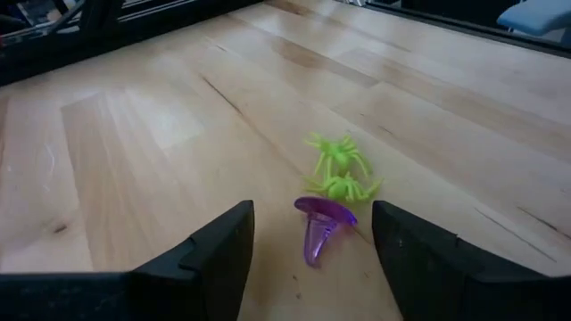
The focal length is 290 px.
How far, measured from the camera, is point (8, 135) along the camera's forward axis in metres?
0.184

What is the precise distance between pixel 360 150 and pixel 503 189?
59mm

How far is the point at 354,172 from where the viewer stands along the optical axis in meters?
0.126

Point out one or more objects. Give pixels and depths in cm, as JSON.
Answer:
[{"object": "purple cone trinket", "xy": [322, 226], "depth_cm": 10.9}, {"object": "wooden table", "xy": [134, 134], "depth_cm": 17.1}]

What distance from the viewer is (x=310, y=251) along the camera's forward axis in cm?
10.4

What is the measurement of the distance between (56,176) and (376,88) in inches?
7.30

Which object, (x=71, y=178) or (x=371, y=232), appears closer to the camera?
(x=371, y=232)

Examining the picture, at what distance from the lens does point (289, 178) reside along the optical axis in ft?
0.431

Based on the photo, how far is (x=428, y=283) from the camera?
7.1cm

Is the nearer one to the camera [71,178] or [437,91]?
[71,178]

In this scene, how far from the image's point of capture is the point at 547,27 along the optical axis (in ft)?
1.831

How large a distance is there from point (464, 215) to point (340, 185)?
47 mm

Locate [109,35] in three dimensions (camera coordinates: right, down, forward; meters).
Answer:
(-0.167, -0.120, 0.267)

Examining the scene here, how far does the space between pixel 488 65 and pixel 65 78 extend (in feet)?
1.053

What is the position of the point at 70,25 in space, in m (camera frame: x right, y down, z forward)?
(-0.196, -0.124, 0.257)

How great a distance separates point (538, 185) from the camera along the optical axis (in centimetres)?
11.4

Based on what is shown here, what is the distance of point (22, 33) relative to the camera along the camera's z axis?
0.245 metres

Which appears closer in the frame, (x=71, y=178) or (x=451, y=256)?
(x=451, y=256)
